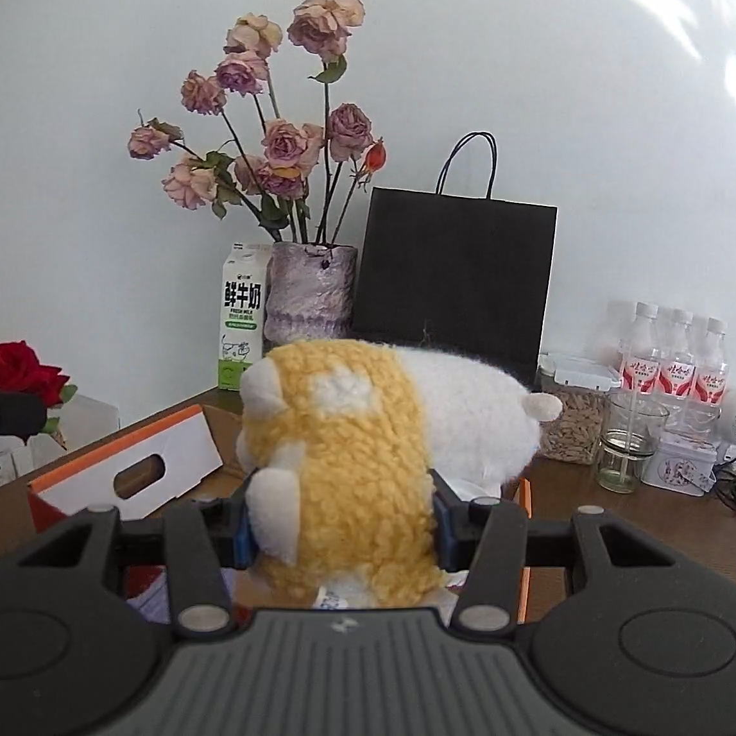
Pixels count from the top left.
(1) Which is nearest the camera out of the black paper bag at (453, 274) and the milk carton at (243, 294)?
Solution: The black paper bag.
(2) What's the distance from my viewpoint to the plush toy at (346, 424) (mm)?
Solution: ~125mm.
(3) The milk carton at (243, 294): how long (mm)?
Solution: ~232mm.
